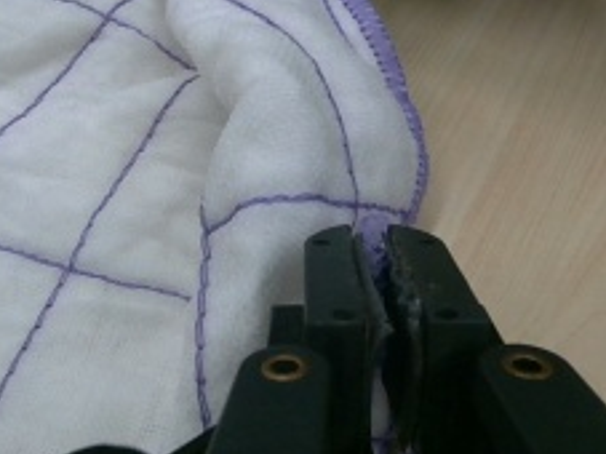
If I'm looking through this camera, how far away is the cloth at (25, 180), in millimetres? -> 181
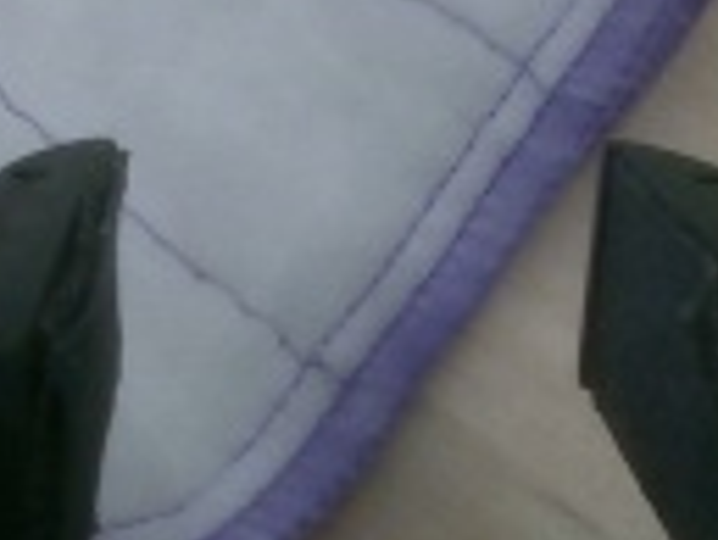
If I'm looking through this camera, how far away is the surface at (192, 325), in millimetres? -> 149
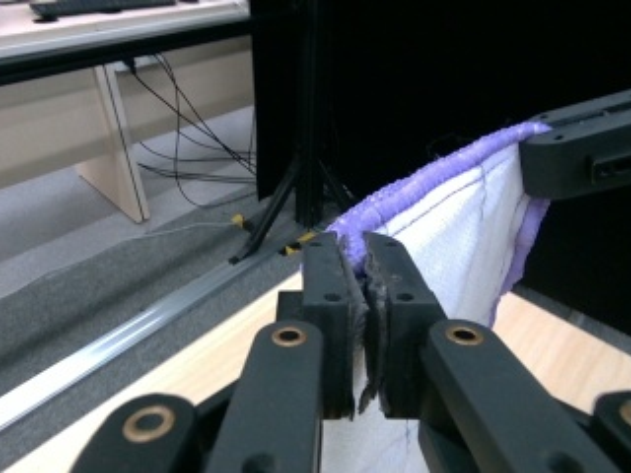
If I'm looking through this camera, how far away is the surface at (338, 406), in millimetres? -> 78
